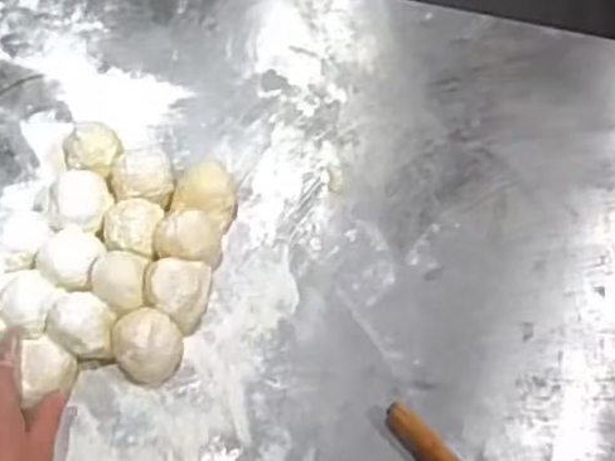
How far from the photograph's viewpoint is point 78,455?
650 millimetres

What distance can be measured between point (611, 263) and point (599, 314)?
0.053 metres

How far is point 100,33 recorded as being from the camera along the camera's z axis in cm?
81.2

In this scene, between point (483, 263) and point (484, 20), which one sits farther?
point (484, 20)

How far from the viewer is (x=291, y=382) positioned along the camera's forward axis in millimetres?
690

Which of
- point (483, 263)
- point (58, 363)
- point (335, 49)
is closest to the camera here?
point (58, 363)

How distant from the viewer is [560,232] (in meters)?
0.772

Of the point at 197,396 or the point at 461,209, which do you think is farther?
the point at 461,209

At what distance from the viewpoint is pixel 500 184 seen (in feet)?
2.575

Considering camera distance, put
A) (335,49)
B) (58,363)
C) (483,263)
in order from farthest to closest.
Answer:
(335,49) > (483,263) > (58,363)

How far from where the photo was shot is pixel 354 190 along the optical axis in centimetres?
76.6

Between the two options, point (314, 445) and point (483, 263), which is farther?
point (483, 263)

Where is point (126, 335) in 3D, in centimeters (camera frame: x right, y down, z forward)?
(-14.5, 8.4, 63.3)

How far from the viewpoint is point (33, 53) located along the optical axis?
31.33 inches

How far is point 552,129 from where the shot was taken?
2.676ft

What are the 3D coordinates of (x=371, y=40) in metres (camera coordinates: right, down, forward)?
(0.066, -0.198, 0.836)

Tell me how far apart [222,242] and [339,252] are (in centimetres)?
10.9

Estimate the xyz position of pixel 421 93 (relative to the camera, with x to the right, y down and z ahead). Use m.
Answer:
(0.116, -0.139, 0.819)

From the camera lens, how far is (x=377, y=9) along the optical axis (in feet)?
2.803

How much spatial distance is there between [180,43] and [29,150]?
19.0 centimetres

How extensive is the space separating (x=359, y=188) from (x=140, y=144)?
21.5cm

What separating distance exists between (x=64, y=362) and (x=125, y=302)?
2.72 inches

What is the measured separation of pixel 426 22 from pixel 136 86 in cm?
31.5
